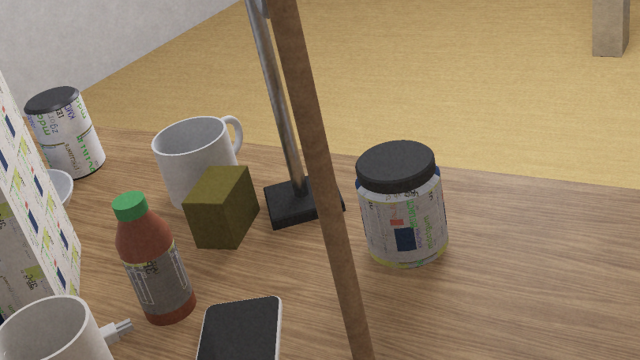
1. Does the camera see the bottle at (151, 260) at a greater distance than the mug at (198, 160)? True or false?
false
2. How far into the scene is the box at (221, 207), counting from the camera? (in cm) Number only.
75.8
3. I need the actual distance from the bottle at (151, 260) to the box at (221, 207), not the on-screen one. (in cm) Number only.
11.3
